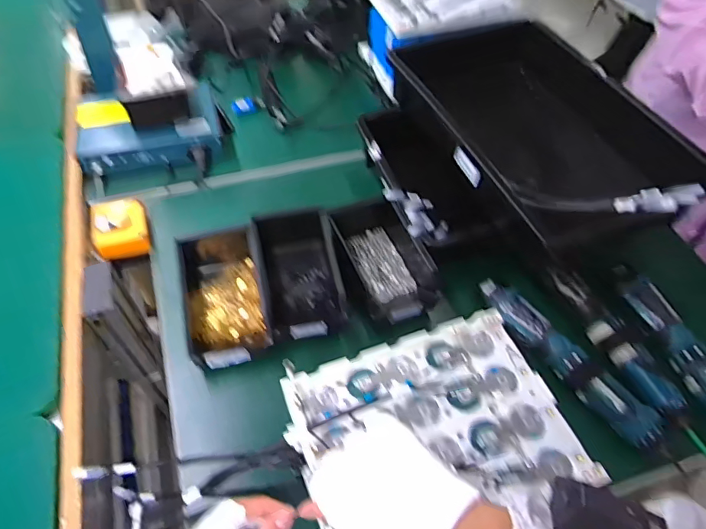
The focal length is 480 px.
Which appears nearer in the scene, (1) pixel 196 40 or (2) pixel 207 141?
(2) pixel 207 141

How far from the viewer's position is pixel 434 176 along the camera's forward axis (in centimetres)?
73.5

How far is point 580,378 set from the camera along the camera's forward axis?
60.7 cm

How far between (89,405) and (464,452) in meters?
0.44

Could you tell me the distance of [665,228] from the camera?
741 millimetres

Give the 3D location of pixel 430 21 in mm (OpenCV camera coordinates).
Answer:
(131, -420, 844)

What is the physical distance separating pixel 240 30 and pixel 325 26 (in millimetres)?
174

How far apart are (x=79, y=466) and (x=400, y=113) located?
0.63m

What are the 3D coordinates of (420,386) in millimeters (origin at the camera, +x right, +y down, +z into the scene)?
(63, 116, 465)

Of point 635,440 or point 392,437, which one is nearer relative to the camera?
point 392,437

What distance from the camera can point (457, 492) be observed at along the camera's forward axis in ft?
1.10

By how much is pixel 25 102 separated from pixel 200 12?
3.166 ft

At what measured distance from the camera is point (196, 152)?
787mm

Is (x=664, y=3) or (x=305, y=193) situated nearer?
(x=305, y=193)

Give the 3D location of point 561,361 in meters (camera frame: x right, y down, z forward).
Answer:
(0.259, 0.122, 0.626)

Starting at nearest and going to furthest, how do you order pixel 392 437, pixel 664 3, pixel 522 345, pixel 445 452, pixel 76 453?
1. pixel 392 437
2. pixel 445 452
3. pixel 76 453
4. pixel 522 345
5. pixel 664 3

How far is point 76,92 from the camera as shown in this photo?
87.9cm

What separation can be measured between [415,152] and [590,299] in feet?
1.06

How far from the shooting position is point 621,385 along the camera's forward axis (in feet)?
2.00

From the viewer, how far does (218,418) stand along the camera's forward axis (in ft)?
1.92

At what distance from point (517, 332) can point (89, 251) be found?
2.007 feet

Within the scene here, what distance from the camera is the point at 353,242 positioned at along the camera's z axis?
2.422 ft

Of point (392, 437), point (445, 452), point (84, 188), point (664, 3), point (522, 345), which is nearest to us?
point (392, 437)
